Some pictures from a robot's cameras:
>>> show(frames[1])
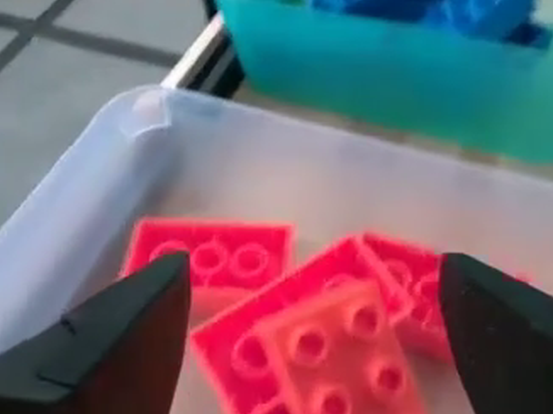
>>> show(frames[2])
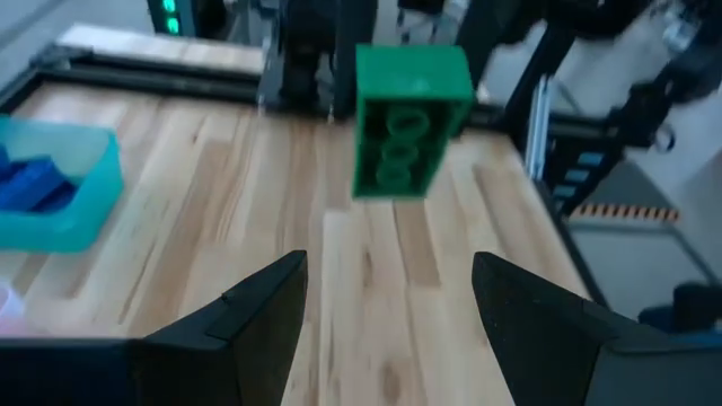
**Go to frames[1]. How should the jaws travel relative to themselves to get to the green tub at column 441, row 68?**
right 5.7 centimetres, then up 2.4 centimetres, then forward 13.0 centimetres

